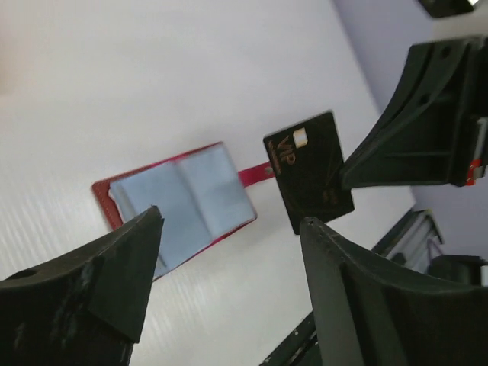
Question: How far must the fingertips go to be at the wallet at pixel (195,187)?
Answer: 7 inches.

Question: How far must the fingertips go to be at the black VIP credit card at pixel (303,150)?
Answer: 4 inches.

